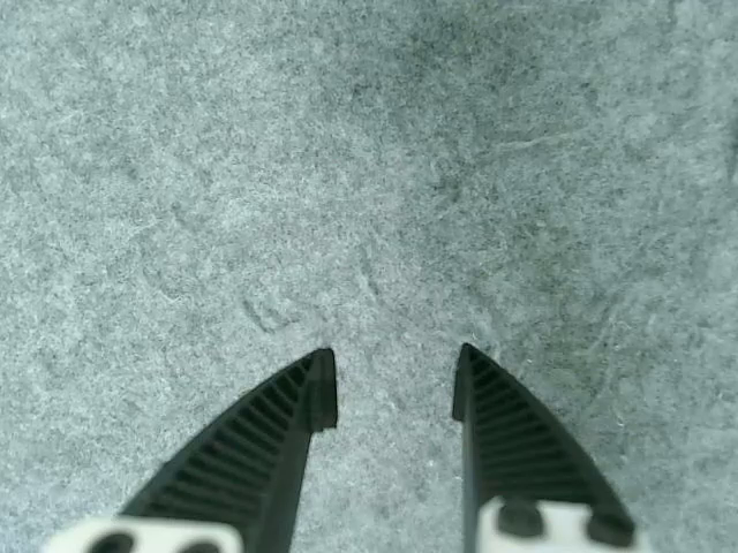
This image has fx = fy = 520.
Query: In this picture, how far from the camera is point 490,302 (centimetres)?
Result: Approximately 21.9 cm.
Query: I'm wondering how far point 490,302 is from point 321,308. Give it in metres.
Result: Just about 0.071 m.
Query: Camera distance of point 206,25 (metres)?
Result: Around 0.196 m.
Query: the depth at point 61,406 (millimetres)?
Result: Roughly 239 mm.
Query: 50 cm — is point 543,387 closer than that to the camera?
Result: yes
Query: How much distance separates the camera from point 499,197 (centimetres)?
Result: Depth: 20.9 cm.
